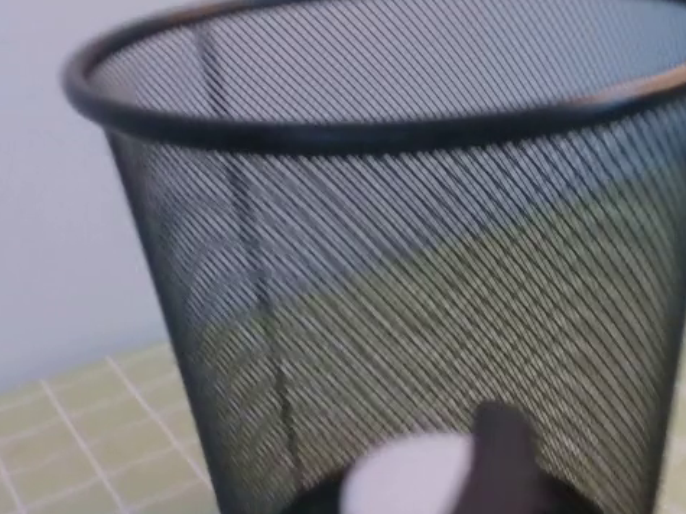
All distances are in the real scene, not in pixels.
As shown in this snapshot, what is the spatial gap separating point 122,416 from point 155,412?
0.88 inches

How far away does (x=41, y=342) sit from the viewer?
26.51 inches

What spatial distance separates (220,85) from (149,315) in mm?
343

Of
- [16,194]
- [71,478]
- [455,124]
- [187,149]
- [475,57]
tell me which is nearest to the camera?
[455,124]

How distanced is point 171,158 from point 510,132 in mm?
103

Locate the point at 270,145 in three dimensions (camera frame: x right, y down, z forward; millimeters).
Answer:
(-19, -30, 238)

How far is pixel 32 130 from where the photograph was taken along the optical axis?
61.6 cm

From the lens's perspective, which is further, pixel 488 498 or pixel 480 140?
pixel 480 140

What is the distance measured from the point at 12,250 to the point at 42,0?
17.5cm

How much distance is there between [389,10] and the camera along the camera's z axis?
42.2 cm

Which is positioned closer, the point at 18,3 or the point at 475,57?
the point at 475,57

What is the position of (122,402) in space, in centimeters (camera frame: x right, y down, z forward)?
(-15.7, 10.4, 62.8)

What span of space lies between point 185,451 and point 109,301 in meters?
0.171

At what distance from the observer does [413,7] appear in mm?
421

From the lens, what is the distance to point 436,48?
16.81 inches

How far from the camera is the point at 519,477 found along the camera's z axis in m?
0.087

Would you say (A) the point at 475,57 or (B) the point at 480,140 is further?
(A) the point at 475,57

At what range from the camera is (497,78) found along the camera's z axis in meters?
0.427

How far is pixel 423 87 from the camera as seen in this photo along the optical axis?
0.436m

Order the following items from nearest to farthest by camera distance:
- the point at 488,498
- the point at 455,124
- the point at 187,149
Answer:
the point at 488,498
the point at 455,124
the point at 187,149

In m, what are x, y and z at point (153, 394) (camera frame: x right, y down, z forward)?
(-0.136, 0.099, 0.633)

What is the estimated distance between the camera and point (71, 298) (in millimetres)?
672

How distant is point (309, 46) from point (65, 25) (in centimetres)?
25.0
